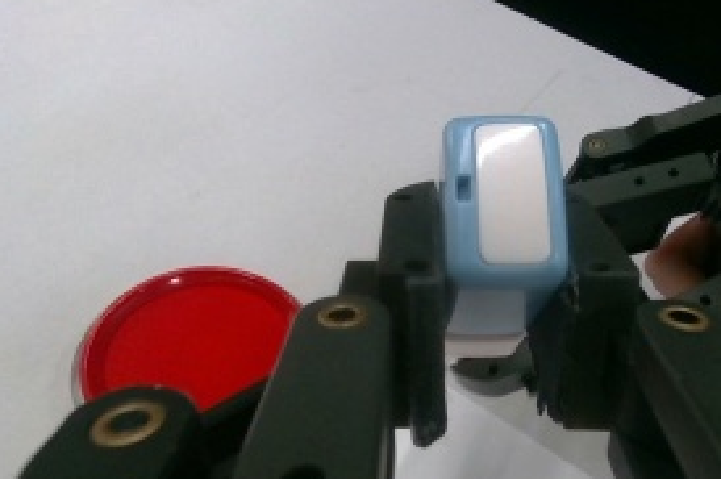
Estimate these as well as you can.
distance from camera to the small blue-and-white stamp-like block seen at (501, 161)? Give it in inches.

The small blue-and-white stamp-like block seen at (501, 161) sits 3.6 in from the camera.

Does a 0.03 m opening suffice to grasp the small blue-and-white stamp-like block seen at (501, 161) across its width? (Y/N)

Y

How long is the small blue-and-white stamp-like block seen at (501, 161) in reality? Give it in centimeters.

Taking its longest dimension, the small blue-and-white stamp-like block seen at (501, 161) measures about 4.0 cm.

